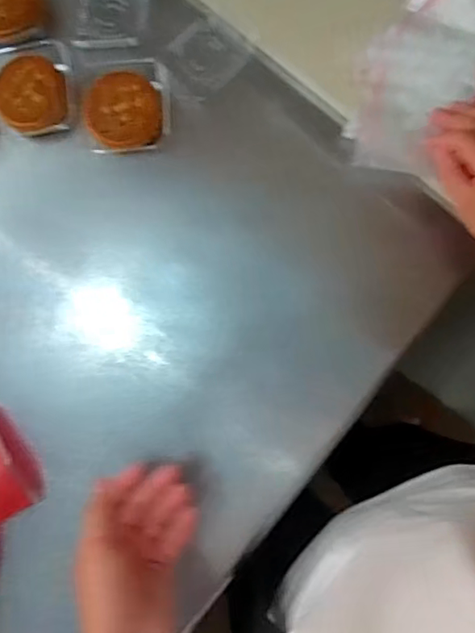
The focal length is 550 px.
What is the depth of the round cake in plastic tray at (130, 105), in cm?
50.0
